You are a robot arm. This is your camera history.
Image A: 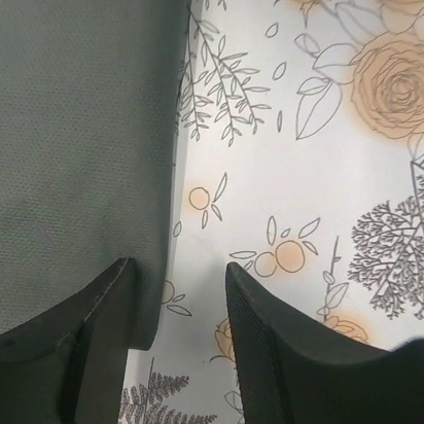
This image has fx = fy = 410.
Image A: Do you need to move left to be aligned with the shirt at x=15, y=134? Yes
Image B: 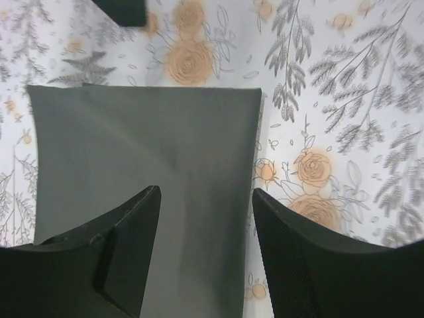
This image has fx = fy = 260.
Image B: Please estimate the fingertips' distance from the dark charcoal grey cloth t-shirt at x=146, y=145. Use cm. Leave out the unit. 10.9
